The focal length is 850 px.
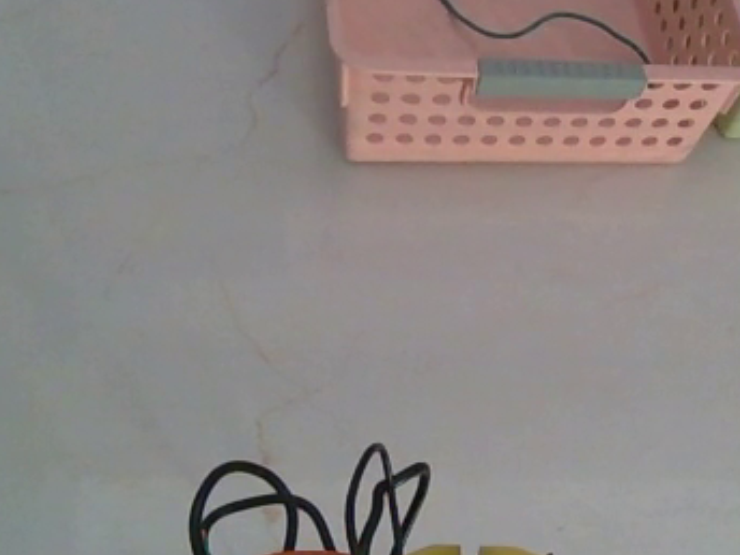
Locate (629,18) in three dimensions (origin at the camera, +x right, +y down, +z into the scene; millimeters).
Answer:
(161, -161, 510)

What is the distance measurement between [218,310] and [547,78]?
183 millimetres

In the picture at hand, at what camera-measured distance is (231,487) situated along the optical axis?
35.5 cm

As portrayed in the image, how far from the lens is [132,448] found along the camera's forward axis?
1.188 feet

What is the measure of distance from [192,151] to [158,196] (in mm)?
32

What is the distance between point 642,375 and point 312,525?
16.7cm

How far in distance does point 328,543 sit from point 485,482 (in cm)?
7.1

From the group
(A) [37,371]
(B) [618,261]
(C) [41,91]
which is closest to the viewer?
(A) [37,371]

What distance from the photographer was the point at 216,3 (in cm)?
50.0

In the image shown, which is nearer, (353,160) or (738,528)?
(738,528)

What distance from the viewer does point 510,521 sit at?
353 mm

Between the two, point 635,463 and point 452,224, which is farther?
point 452,224

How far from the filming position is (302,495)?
355 millimetres

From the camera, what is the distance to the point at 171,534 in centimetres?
34.5

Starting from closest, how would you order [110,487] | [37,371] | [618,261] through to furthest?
[110,487]
[37,371]
[618,261]

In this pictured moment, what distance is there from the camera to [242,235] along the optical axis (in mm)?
419

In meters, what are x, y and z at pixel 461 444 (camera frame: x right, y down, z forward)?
(0.040, 0.073, 0.369)

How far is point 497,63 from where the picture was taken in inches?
14.75

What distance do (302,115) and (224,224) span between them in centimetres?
8.0

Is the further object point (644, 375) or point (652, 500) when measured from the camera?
point (644, 375)

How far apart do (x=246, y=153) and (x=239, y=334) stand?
104 mm

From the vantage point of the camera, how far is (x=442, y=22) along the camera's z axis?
19.66 inches

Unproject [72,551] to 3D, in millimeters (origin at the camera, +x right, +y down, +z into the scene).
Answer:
(-115, 106, 340)
